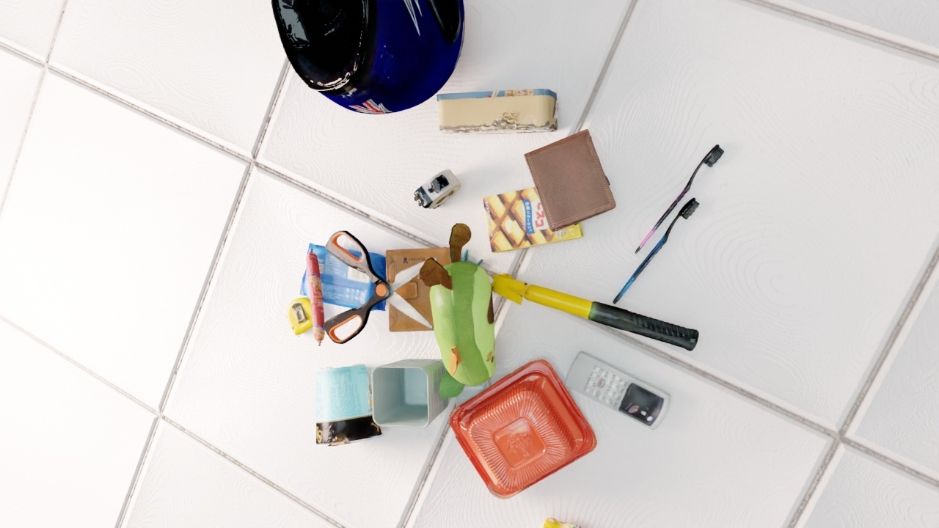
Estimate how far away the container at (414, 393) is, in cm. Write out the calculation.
Opposite edges: (372, 401), (448, 401)
Real span ≈ 11.7 cm
Span in the image = 448 - 372 = 76 px
Focal length ≈ 670 px
Distance = focal length * real span / span in the image = 670 * 11.7 / 76 = 103.1 cm
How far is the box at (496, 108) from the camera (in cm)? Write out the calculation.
Opposite edges: (438, 112), (557, 110)
Real span ≈ 17.5 cm
Span in the image = sqrt((557 - 438)^2 + (112 - 110)^2) = 119 px
Distance = focal length * real span / span in the image = 670 * 17.5 / 119 = 98.5 cm
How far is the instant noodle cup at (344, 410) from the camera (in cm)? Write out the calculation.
Opposite edges: (347, 366), (347, 443)
Real span ≈ 12.3 cm
Span in the image = 443 - 366 = 77 px
Distance = focal length * real span / span in the image = 670 * 12.3 / 77 = 107.0 cm
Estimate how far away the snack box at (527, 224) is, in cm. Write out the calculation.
Opposite edges: (489, 242), (581, 225)
Real span ≈ 14.0 cm
Span in the image = sqrt((581 - 489)^2 + (242 - 225)^2) = 94 px
Distance = focal length * real span / span in the image = 670 * 14.0 / 94 = 99.8 cm
